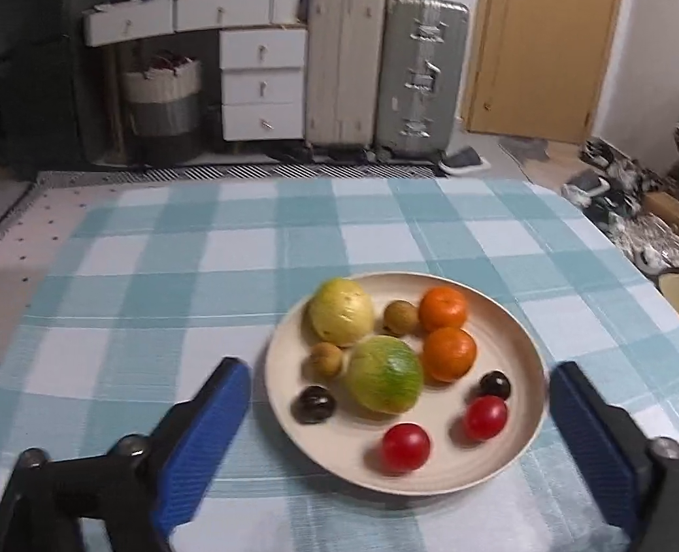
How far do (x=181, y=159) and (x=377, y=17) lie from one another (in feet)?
3.691

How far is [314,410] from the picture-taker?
27.6 cm

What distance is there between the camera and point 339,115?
1717 millimetres

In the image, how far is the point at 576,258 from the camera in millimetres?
464

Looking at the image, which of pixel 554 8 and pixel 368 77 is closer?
pixel 368 77

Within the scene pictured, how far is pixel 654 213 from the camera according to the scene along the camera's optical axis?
1374 mm

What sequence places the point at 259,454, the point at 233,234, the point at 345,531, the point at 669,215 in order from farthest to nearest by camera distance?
the point at 669,215 > the point at 233,234 > the point at 259,454 > the point at 345,531

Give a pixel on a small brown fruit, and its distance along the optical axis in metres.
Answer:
(398, 317), 0.347 metres

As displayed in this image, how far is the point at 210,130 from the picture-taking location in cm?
185.5

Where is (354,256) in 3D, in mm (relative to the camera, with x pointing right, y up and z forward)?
(17, 22, 452)

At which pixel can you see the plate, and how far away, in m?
(462, 465), 0.255 m

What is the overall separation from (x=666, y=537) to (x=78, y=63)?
2302mm

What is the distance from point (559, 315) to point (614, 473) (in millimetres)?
362

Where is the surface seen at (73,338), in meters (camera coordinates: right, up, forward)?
(-0.266, -0.065, 0.331)

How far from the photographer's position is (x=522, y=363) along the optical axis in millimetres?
312

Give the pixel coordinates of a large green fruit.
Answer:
(385, 375)

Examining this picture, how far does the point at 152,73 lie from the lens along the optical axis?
1.512 m

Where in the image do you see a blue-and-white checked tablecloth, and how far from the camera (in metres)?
(162, 300), 0.384 metres

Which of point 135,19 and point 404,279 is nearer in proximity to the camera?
point 404,279

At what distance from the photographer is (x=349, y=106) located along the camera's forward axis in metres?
1.689

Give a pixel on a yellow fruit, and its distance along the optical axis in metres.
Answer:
(340, 311), 0.319 metres

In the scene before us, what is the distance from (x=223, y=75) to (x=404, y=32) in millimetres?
816
